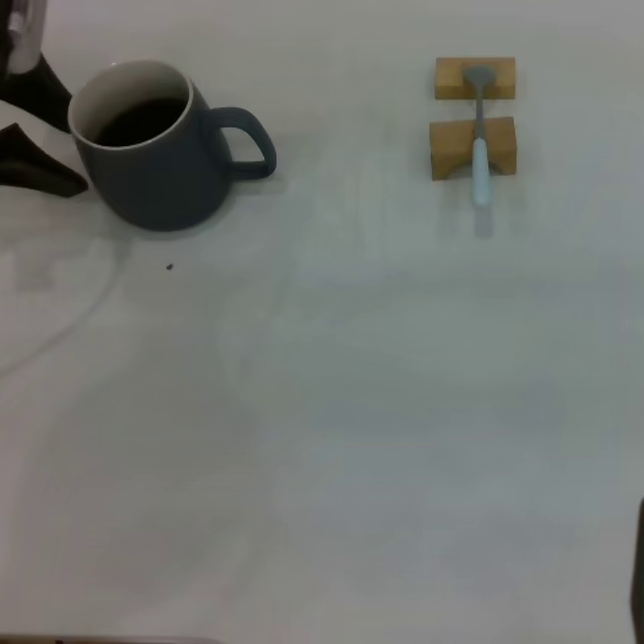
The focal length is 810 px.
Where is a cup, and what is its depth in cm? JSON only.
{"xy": [165, 181], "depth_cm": 53.9}
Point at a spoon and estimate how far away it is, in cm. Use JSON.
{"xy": [478, 74], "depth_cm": 62.2}
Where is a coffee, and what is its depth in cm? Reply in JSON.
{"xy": [153, 117], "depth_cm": 58.3}
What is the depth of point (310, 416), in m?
0.505
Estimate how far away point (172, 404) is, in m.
0.511
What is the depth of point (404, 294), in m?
0.546
